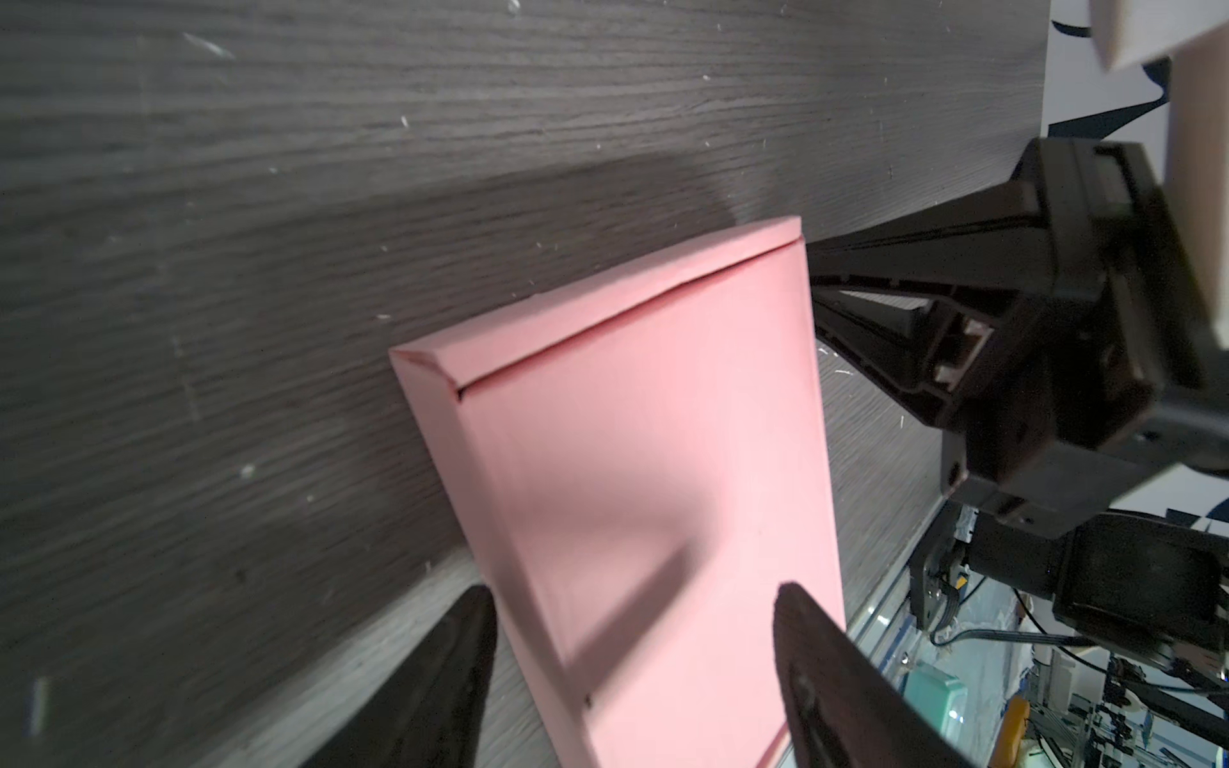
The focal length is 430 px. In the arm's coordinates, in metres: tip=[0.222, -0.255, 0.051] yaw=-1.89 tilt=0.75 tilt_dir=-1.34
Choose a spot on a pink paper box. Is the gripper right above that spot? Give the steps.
Pink paper box: pixel (621, 414)
Spot straight below the gripper: (626, 614)
Offset right in the image ≈ -0.002 m
Offset up in the image ≈ 0.042 m
Image right, in the arm's axes = (cos(yaw), sin(yaw)) = (cos(-1.89), sin(-1.89)) = (-0.314, -0.949)
Image up, in the arm's axes = (-sin(yaw), cos(yaw)) = (0.949, -0.314)
Move = offset right × image right + offset up × image up = -0.002 × (-0.314, -0.949) + 0.042 × (0.949, -0.314) = (0.040, -0.011) m
Goal = tip + move = (0.222, -0.255) + (0.040, -0.011) = (0.262, -0.266) m
Length of the move = √(0.040² + (-0.011)²) = 0.041 m
Lined up (within 0.02 m)? 0.041 ≥ 0.02, so no
